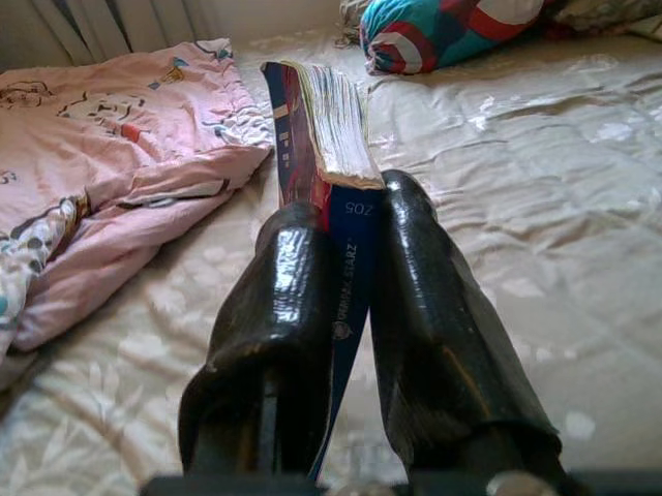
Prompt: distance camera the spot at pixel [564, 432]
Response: The depth is 32.0 cm.

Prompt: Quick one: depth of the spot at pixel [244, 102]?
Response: 87.7 cm.

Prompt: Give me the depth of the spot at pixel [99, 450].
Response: The depth is 33.5 cm.

